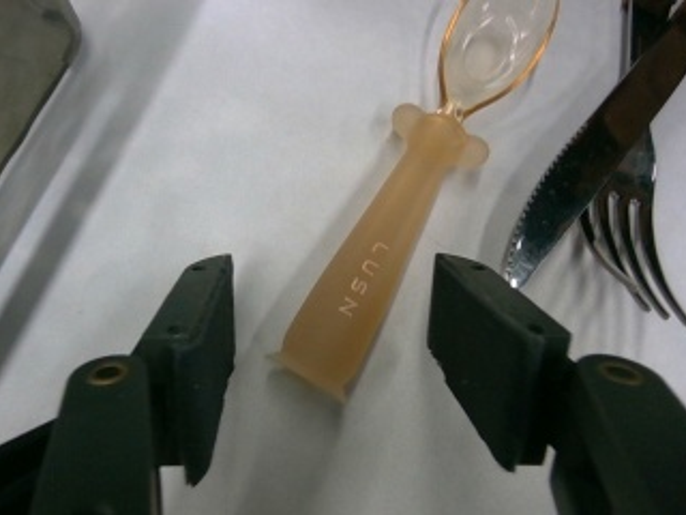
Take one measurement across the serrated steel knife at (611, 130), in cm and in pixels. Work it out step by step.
Physical size ≈ 1.4 cm
Opposite edges: (591, 115), (630, 145)
Size in pixels = √((630 - 591)² + (145 - 115)²) = 49 px
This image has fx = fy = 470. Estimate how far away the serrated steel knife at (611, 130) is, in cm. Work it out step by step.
Depth = focal length × physical size / size in pixels = 470 × 1.4 / 49 = 13.4 cm
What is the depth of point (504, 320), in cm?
7.3
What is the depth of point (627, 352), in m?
0.12
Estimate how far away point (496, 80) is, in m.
0.14
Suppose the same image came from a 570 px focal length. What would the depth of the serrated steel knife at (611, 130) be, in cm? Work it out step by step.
Depth = focal length × physical size / size in pixels = 570 × 1.4 / 49 = 16.3 cm
